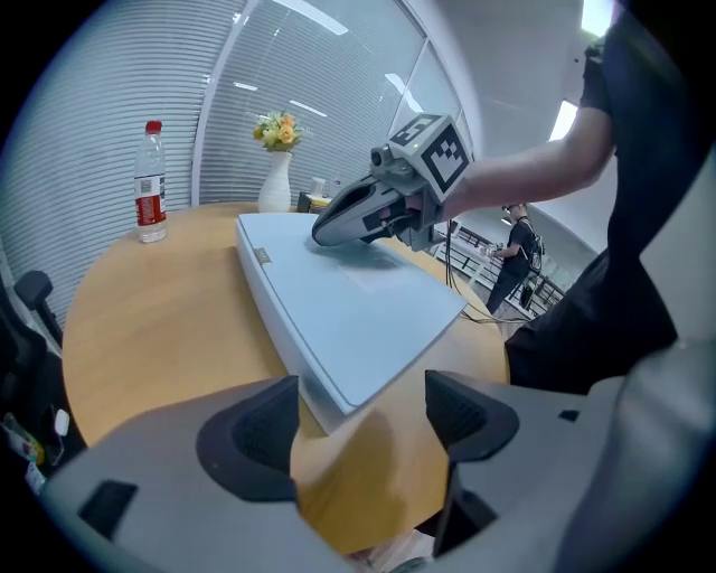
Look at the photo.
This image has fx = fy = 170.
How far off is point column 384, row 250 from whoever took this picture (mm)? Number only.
257
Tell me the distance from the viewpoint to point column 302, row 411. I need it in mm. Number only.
106
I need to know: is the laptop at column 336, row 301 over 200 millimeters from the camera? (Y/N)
N.
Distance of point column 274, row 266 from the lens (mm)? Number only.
141
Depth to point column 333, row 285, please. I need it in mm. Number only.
143
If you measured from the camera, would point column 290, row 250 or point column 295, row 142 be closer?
point column 290, row 250
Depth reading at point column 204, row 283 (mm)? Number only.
176
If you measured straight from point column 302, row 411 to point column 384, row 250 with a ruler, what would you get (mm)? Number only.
229
